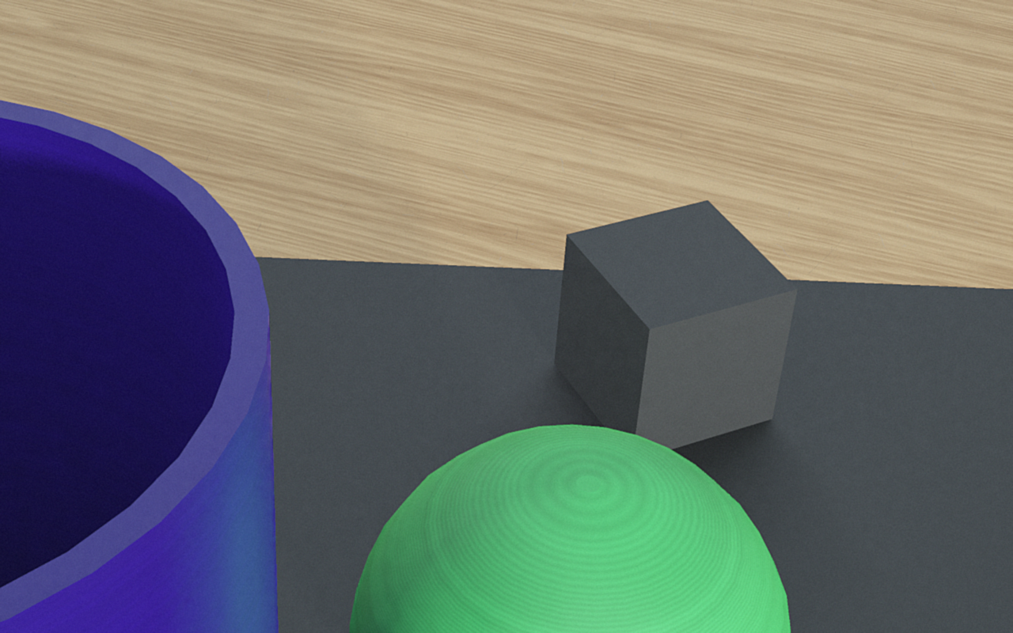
Operator: I'm trying to figure out if the block at x=673, y=325 or the spot at pixel x=23, y=184 is closer to the camera. Which?
Robot: Looks like the spot at pixel x=23, y=184.
Operator: Compute the depth of the spot at pixel x=953, y=308 in camera coordinates.
Robot: I'd say 34.4 cm.
Operator: How much distance lies between the spot at pixel x=10, y=315 and the block at x=673, y=325, point to point?
Robot: About 12.2 cm, straight-line.
Operator: Figure out whether the spot at pixel x=10, y=315 or the spot at pixel x=423, y=259 is nearer the camera.
Robot: The spot at pixel x=10, y=315 is closest.
Operator: In three-dimensional space, how far apart are the spot at pixel x=23, y=184 and the spot at pixel x=953, y=308?
Robot: Somewhere around 20.8 cm.
Operator: Give the 3D distance separating the spot at pixel x=829, y=185 and the spot at pixel x=423, y=259.
Robot: That's roughly 24.3 cm.
